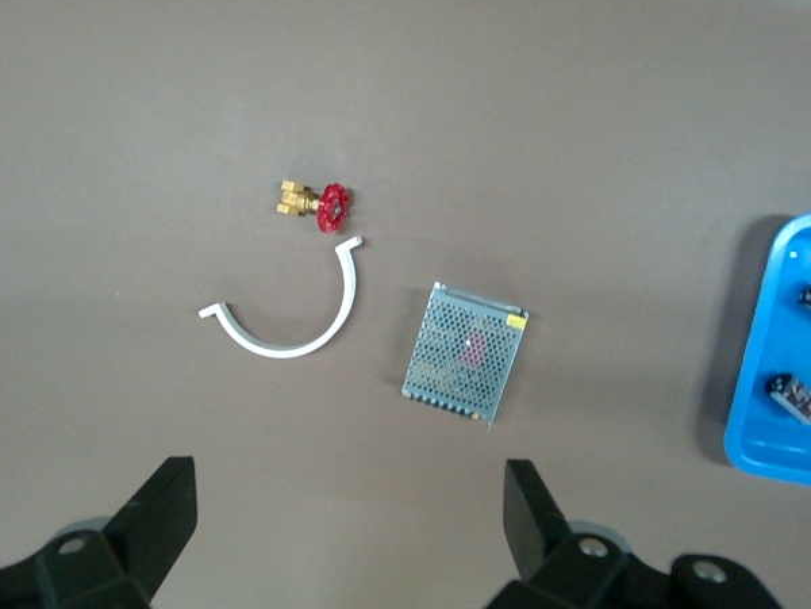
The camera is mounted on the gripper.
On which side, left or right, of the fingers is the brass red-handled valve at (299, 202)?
left

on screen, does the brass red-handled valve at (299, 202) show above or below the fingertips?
above

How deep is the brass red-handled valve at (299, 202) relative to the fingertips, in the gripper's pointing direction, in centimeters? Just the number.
39.9

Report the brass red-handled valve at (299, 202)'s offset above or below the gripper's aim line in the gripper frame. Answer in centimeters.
12.0 up

